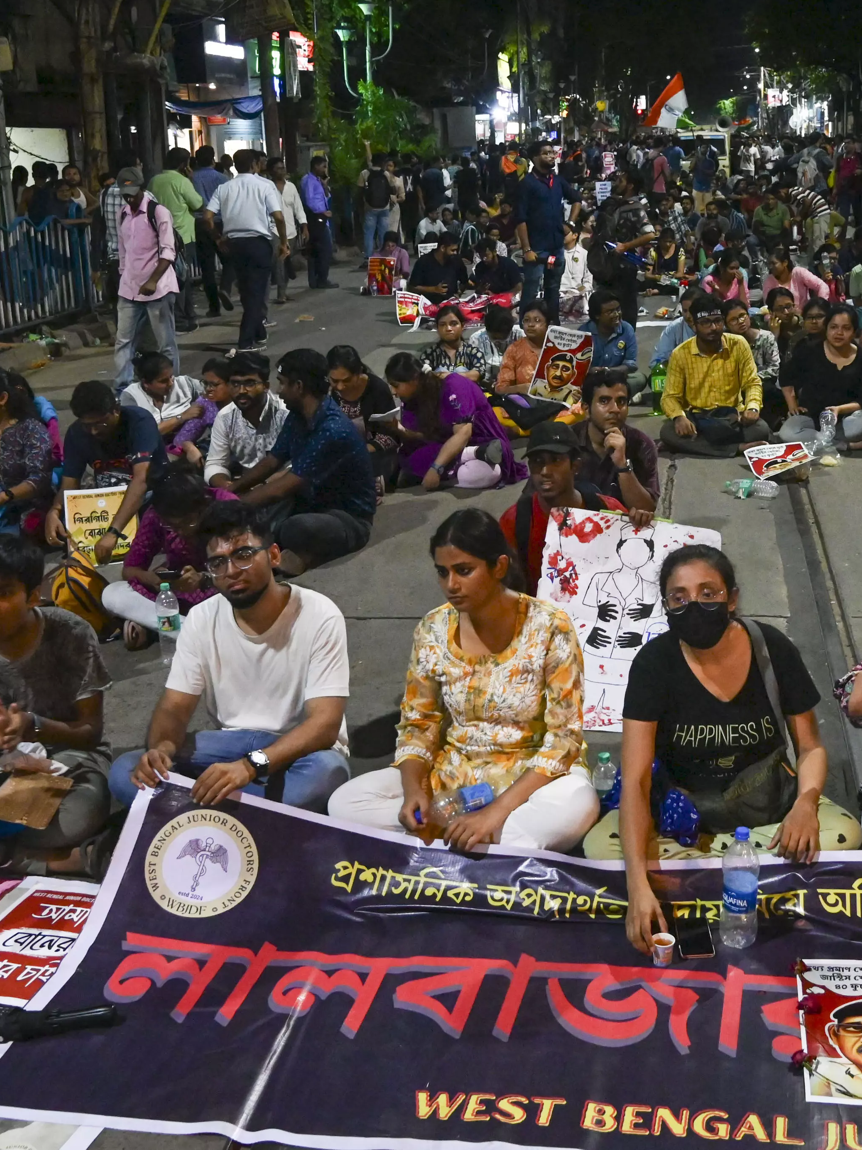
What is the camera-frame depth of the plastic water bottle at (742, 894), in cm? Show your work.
Edge pixels: (741, 826), (738, 948)
Actual size across the view ≈ 35.4 cm
Apparent size = √((741 - 738)² + (948 - 826)²) = 122 px
Focal length ≈ 1470 px
Depth = focal length · actual size / apparent size = 1470 · 35.4 / 122 = 426.5 cm
